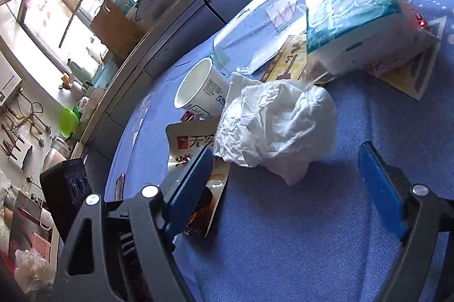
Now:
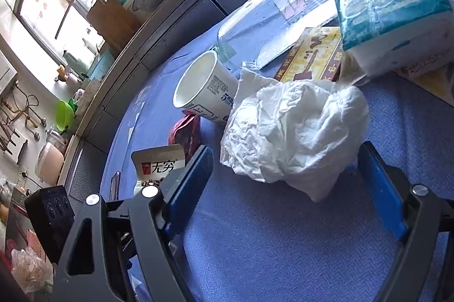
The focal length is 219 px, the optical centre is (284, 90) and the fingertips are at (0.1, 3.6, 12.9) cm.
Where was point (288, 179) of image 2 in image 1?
[266, 163]
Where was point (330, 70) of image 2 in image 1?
[305, 71]
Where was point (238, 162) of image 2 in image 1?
[227, 151]
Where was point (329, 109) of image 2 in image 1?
[301, 104]
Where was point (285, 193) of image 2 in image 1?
[267, 178]
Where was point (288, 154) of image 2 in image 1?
[266, 142]
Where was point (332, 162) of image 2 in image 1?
[300, 148]
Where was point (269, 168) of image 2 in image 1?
[249, 153]
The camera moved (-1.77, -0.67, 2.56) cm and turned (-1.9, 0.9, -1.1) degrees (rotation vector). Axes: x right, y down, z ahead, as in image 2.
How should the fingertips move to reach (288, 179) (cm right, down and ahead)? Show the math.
In image 1: (266, 163)
Lens distortion: small
With the camera's turn undone = (266, 163) rotated by (1.9, -0.9, 1.1) degrees = (261, 155)
Disparity in x = 261 − 288 = -27 px
Pixels from centre = 261 − 284 = -23 px
Depth = (focal length × move right − pixels from centre × move ahead) / disparity = (219 × (-1.77) − (-23) × 2.56) / (-27) = (-387.63 − (-58.88)) / (-27) = -328.75 / (-27) = 12.2 cm
Right of the camera ≈ 0.2 cm
Down from the camera ≈ 5.2 cm
From the fingertips = (right, down, depth) − fingertips = (0.2, 5.2, 12.2) − (0.1, 3.6, 12.9) = (0.1, 1.6, -0.7) cm
Is that point where the fingertips would close? maybe
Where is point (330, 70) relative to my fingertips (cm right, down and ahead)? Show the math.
In image 1: (305, 71)
Lens distortion: small
With the camera's turn undone = (305, 71) rotated by (1.9, -0.9, 1.1) degrees = (302, 64)
Disparity in x = 302 − 330 = -28 px
Pixels from centre = 302 − 284 = 18 px
Depth = (focal length × move right − pixels from centre × move ahead) / disparity = (219 × (-1.77) − 18 × 2.56) / (-28) = (-387.63 − 46.08) / (-28) = -433.71 / (-28) = 15.5 cm
Right of the camera ≈ 3.4 cm
Down from the camera ≈ -1.5 cm
From the fingertips = (right, down, depth) − fingertips = (3.4, -1.5, 15.5) − (0.1, 3.6, 12.9) = (3.3, -5.1, 2.6) cm
Is that point where the fingertips would close? no
